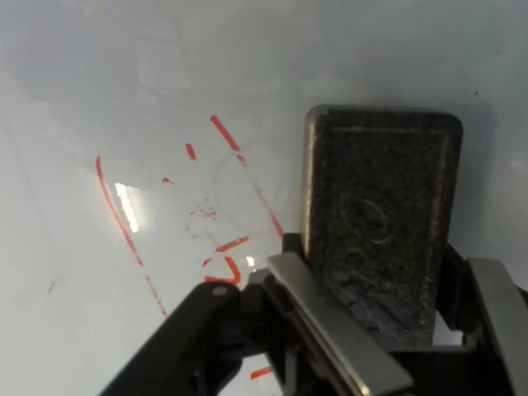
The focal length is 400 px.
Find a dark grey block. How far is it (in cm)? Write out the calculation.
Position in the image: (381, 152)
Edges: (302, 222), (447, 231)
Size in pixels = √((447 - 302)² + (231 - 222)²) = 145 px
Actual size ≈ 5.0 cm
Distance from the camera = focal length × actual size / size in pixels = 400 × 5.0 / 145 = 13.8 cm
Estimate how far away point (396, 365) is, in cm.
7.5
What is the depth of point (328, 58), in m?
0.169
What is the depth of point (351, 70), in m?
0.169
